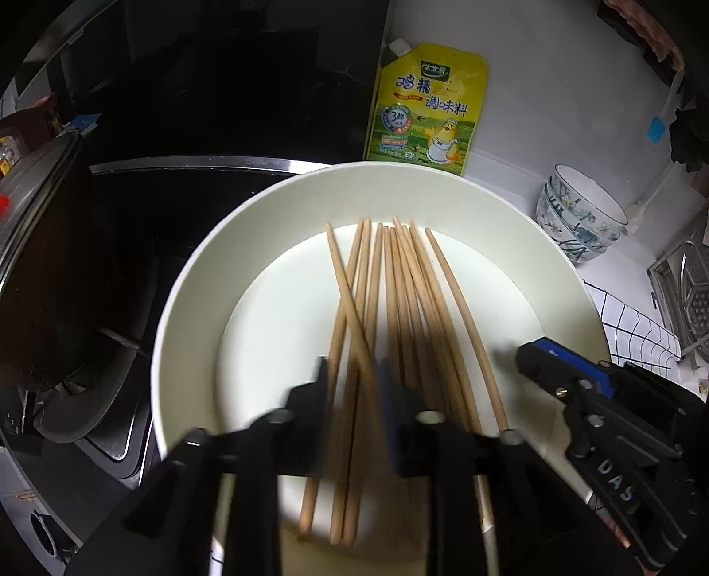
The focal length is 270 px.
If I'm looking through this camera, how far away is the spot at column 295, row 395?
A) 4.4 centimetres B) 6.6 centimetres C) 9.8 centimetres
C
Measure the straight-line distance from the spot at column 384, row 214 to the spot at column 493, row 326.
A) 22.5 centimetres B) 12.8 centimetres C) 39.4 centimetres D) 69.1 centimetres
B
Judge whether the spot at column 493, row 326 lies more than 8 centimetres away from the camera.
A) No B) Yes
B
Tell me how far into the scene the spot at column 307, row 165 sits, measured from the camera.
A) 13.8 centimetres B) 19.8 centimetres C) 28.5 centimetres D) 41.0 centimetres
C
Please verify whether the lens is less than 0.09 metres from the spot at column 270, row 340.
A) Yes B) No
B
